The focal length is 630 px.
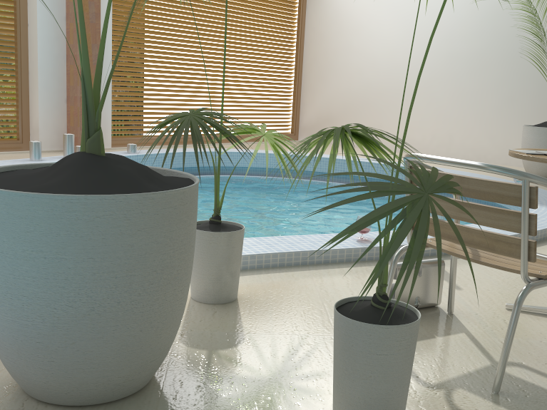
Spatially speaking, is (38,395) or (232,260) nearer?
(38,395)

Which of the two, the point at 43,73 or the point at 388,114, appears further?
the point at 388,114

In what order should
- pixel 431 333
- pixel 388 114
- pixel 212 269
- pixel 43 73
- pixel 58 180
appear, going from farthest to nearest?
pixel 388 114, pixel 43 73, pixel 212 269, pixel 431 333, pixel 58 180

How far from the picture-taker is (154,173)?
6.45 ft

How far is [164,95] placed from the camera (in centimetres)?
978

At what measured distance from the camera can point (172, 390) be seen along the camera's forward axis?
195 cm

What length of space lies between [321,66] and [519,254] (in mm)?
9731

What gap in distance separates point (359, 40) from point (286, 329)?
910cm

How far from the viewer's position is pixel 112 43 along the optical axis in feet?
29.3

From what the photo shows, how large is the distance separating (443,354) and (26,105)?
6870mm

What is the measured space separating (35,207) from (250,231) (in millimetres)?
3776

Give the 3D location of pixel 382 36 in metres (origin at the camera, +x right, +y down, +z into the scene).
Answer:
(1.82, -2.80, 10.55)

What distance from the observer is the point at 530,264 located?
228 cm

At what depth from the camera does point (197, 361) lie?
2161 mm

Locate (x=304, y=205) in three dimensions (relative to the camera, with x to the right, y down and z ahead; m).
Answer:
(0.32, 0.00, 6.70)

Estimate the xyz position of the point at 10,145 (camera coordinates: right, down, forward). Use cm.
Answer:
(-323, -73, 778)

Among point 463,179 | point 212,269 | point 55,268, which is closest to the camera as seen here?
point 55,268

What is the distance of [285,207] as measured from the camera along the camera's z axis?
6.48 meters

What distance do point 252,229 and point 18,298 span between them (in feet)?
12.5

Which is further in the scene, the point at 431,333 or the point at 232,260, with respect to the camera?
the point at 232,260

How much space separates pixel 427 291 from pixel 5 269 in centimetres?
182

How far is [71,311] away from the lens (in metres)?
1.64

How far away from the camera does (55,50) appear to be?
7793mm
